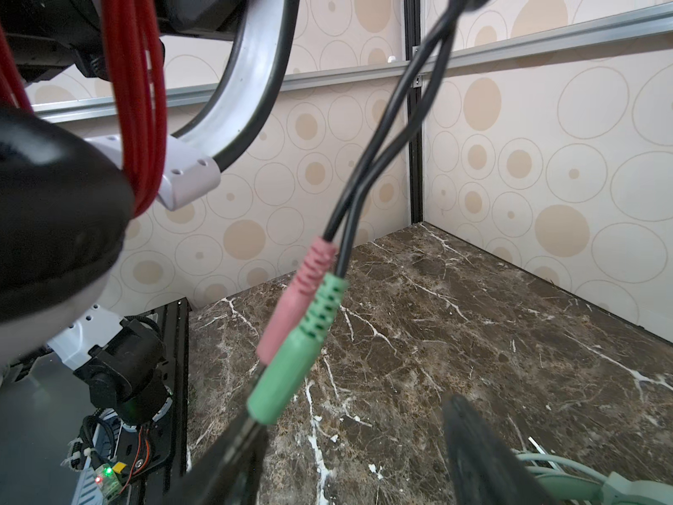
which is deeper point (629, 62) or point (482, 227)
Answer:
point (482, 227)
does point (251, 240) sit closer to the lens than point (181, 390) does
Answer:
nope
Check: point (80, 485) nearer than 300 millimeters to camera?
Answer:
nope
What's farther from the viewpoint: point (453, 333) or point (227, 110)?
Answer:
point (453, 333)
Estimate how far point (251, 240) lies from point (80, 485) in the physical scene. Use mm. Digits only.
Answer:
499
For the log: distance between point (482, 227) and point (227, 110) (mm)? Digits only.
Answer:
723
